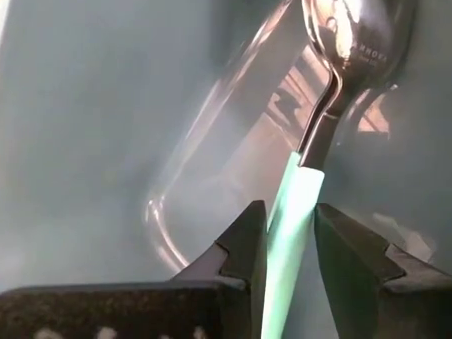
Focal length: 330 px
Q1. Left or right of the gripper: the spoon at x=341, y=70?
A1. Right.

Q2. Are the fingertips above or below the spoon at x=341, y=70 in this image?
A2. Below.

